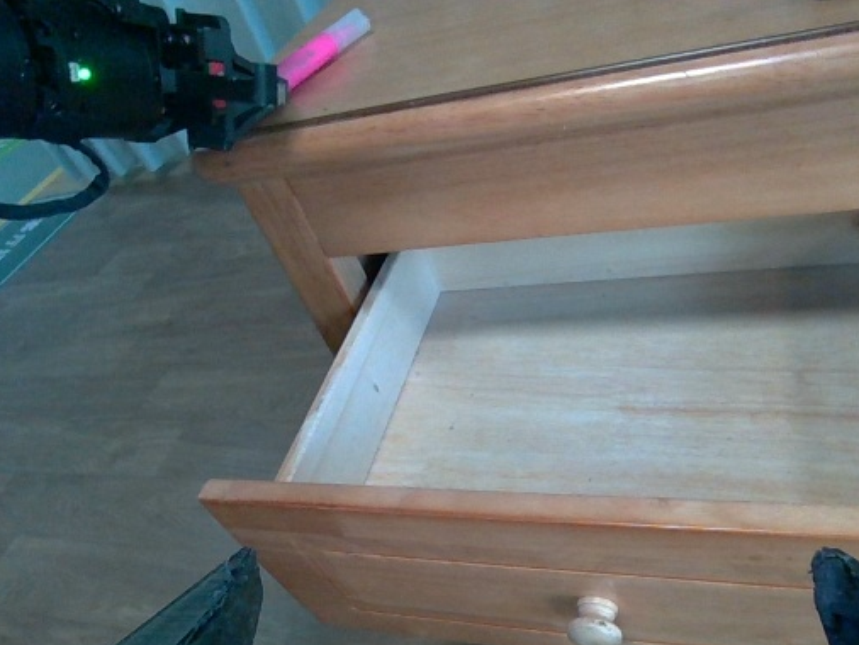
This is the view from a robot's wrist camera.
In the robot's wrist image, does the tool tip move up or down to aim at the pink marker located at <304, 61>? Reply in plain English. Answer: In my own camera frame, to point at the pink marker located at <304, 61> I have to go up.
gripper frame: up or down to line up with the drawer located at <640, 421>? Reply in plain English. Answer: For pointing at the drawer located at <640, 421>, the required vertical shift in the gripper frame is down.
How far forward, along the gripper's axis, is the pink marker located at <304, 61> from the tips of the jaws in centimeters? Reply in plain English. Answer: For the fingertips to be even with the pink marker located at <304, 61>, the arm must advance 37.7 cm.
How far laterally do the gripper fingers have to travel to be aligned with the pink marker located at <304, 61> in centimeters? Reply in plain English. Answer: I need to move sideways to line up with the pink marker located at <304, 61>, and the move is 10.8 cm to the left.
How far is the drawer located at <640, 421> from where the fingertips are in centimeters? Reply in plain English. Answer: The gap from the gripper tips to the drawer located at <640, 421> is around 33.4 cm.
